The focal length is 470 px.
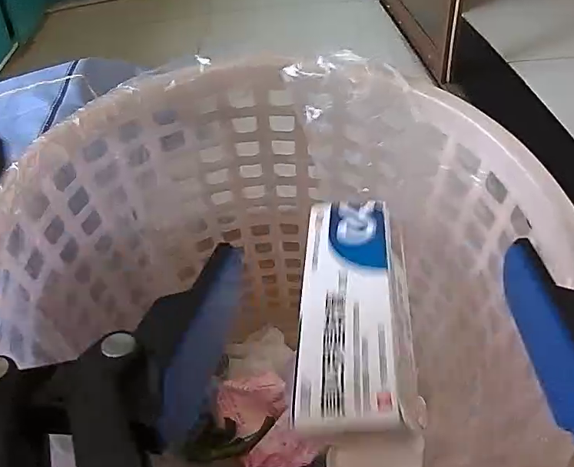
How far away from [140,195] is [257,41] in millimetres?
1137

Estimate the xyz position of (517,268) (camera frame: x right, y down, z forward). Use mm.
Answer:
(54, 10, 104)

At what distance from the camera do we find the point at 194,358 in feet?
0.293

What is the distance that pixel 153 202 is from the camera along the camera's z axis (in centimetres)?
29.1

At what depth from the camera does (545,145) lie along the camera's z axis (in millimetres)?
890

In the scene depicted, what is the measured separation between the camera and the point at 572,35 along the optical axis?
4.068 ft

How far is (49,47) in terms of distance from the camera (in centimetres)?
137.4

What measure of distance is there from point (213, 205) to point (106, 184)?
0.080 m

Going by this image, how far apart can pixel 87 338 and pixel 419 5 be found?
1.179m

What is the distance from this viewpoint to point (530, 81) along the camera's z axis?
1.074 metres

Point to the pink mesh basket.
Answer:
(77, 215)

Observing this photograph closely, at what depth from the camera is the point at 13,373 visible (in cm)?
8.0

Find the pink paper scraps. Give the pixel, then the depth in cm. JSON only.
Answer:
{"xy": [253, 399], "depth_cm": 30.3}

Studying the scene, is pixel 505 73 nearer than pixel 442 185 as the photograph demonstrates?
No

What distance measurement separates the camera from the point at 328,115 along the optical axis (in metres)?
0.271

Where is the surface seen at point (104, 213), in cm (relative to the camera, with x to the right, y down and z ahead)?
(-10.9, -0.7, 26.7)

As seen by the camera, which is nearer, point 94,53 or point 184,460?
point 184,460

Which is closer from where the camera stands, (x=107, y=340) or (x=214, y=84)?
(x=107, y=340)

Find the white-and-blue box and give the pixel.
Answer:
[353,322]

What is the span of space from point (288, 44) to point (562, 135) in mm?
785
